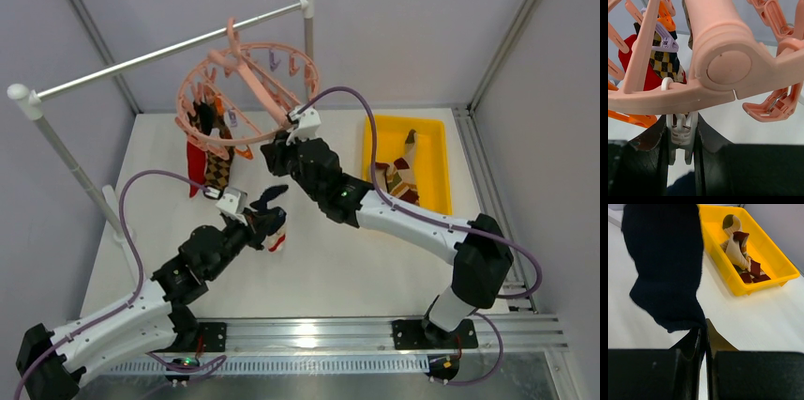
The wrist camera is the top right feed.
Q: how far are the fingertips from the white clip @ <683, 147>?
4.3 centimeters.

